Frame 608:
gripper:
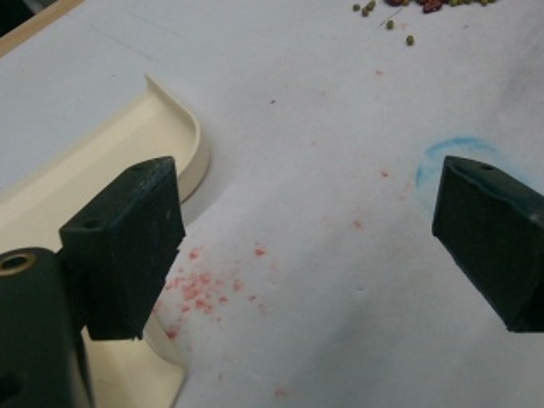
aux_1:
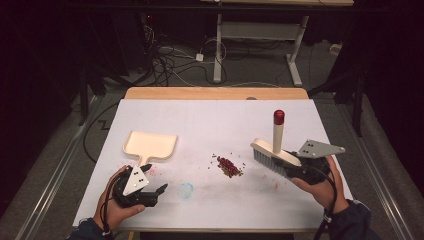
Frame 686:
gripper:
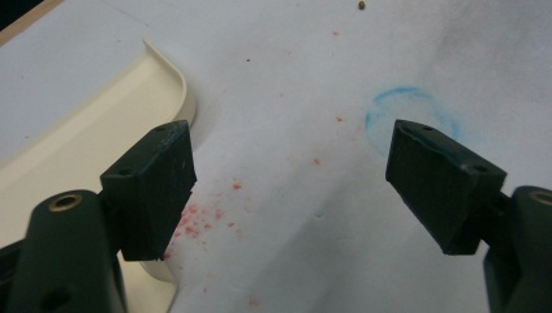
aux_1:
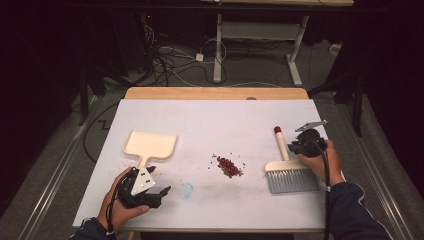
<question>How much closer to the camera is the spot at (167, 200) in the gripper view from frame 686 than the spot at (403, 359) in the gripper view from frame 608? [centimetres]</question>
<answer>4.4 cm</answer>
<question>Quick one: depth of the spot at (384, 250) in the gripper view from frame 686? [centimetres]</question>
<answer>~12.5 cm</answer>
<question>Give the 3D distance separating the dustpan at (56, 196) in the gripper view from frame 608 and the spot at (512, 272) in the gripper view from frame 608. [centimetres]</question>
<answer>~23.2 cm</answer>
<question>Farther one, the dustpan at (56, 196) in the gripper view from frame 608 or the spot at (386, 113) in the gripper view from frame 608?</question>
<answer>the dustpan at (56, 196) in the gripper view from frame 608</answer>
